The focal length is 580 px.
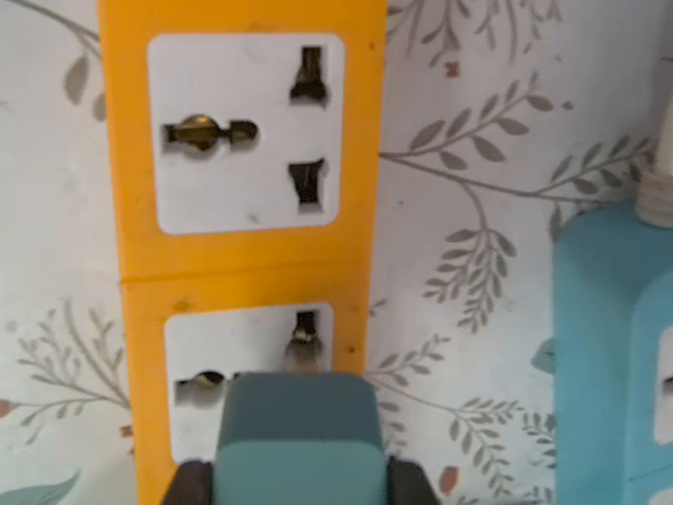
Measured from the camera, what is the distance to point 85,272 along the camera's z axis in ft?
0.452

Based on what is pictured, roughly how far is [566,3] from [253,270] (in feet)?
0.321

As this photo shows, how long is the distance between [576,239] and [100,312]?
12.5cm

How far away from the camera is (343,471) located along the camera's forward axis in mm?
85

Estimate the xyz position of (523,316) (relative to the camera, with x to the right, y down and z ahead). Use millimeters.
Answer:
(53, 16, 175)

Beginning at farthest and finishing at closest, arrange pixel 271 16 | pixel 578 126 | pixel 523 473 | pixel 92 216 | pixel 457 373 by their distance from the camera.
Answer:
pixel 523 473 > pixel 457 373 > pixel 578 126 > pixel 92 216 > pixel 271 16

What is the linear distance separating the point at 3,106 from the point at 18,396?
0.229ft

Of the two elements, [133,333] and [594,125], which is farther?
[594,125]

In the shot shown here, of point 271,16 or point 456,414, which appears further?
point 456,414

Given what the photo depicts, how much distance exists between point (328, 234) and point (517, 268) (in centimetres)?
7.9

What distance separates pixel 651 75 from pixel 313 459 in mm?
130

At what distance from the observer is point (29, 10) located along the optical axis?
0.110 meters

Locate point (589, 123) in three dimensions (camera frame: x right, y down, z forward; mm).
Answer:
(66, -32, 154)

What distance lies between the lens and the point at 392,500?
3.60 inches

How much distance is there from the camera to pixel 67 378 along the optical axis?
0.149 meters

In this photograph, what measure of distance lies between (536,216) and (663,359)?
43 mm

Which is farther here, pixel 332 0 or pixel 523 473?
pixel 523 473

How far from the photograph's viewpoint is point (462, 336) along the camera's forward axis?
0.172m

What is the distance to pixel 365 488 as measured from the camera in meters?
0.085

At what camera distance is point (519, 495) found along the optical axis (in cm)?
20.7

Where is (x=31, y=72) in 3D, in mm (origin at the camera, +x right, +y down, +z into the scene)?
(-65, -36, 116)

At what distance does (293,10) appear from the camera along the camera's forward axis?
89 millimetres

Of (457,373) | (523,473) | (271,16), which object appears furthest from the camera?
(523,473)
